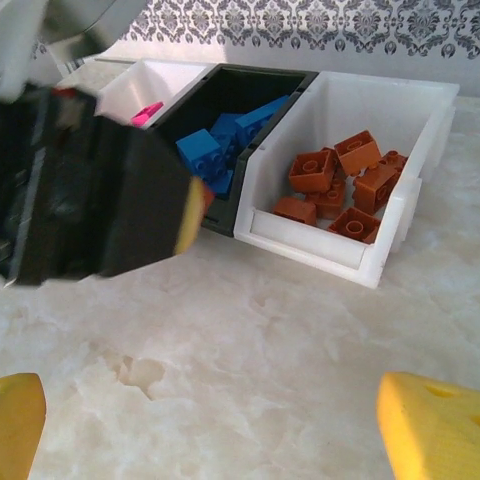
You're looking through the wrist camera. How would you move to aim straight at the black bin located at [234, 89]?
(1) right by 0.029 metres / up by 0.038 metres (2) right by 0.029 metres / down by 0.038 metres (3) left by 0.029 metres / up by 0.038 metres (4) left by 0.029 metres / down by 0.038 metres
(1) right by 0.029 metres / up by 0.038 metres
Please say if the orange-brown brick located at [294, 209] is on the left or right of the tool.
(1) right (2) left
(1) right
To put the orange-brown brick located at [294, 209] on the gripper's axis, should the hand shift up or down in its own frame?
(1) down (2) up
(1) down
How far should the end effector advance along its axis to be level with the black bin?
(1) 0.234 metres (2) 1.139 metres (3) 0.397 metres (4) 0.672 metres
(3) 0.397 metres
